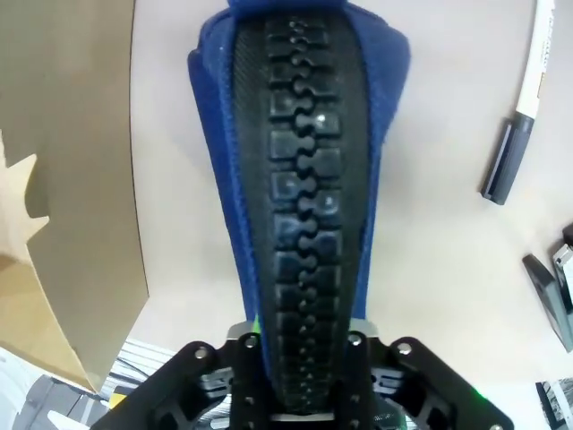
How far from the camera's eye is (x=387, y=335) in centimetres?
21.4

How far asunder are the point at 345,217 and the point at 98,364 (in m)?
0.158

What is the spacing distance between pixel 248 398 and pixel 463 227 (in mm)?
149

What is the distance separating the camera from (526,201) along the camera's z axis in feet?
0.510

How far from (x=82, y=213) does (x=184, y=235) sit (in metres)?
0.070

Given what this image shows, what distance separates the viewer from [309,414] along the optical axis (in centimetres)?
8.6

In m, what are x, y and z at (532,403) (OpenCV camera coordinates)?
(0.406, 0.305, 0.361)

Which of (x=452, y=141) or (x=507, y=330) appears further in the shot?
(x=507, y=330)

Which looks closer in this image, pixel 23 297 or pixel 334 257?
pixel 334 257

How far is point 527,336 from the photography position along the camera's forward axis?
0.212m

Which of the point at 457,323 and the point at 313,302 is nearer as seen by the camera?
the point at 313,302

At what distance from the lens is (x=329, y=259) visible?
67mm

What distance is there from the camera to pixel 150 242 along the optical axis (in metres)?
0.189

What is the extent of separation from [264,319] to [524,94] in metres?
0.163

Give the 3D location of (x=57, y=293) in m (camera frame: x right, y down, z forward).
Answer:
(-0.096, 0.031, 0.109)

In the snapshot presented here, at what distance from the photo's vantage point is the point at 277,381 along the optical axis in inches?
3.31

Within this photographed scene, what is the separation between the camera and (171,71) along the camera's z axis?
0.139 metres

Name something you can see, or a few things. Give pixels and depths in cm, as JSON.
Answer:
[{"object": "blue zip pouch", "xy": [300, 206], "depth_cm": 6.3}]
